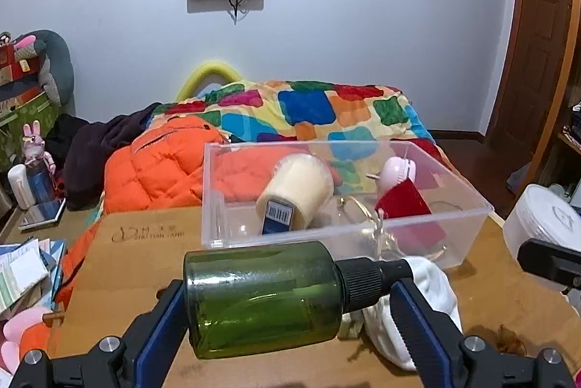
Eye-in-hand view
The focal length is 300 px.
1. What's the actual width across the green bottle in mm? Digits only.
39
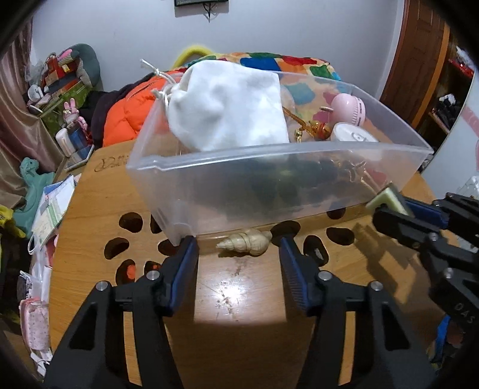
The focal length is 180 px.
2. What's the actual width across the cream spiral seashell in mm? Digits only.
16
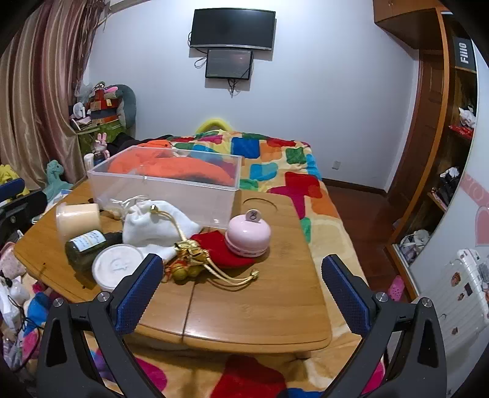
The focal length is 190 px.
3. What's the actual width across the pink round gadget in mm? Digits only.
62
